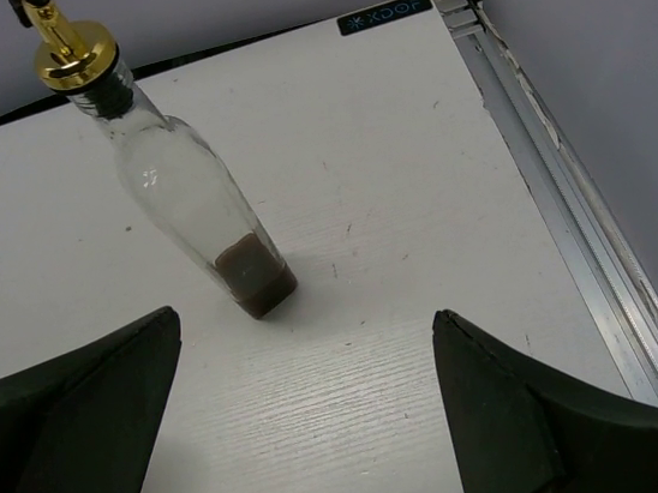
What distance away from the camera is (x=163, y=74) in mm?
589

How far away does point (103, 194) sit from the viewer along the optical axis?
0.52 m

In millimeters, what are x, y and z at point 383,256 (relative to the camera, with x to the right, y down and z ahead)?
(49, 9, 422)

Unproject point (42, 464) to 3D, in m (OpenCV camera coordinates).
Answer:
(-0.047, 0.036, 0.074)

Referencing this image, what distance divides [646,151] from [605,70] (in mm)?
78

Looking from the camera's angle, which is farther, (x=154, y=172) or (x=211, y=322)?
(x=211, y=322)

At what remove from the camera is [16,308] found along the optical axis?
472mm

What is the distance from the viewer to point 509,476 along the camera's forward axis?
0.09 m

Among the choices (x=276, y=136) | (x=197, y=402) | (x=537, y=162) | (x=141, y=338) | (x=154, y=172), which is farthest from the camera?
(x=276, y=136)

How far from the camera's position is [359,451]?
13.81 inches

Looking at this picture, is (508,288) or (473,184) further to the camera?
(473,184)

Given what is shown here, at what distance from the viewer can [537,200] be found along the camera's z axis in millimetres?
428

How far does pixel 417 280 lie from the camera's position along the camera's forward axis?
405 mm

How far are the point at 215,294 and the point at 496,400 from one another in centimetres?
36.9

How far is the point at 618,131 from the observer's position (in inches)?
15.71

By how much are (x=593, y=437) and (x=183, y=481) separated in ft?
1.23

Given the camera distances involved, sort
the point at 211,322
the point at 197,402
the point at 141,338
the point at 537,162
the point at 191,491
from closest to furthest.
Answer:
the point at 141,338 → the point at 191,491 → the point at 197,402 → the point at 211,322 → the point at 537,162

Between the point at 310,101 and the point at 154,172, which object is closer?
the point at 154,172

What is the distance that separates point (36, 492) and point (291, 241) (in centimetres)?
37.6

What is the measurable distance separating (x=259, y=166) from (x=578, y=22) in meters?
0.32

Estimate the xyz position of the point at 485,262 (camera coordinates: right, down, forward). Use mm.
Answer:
(133, 13, 401)

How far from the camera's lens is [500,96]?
0.50 meters

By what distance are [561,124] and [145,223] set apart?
1.443 ft
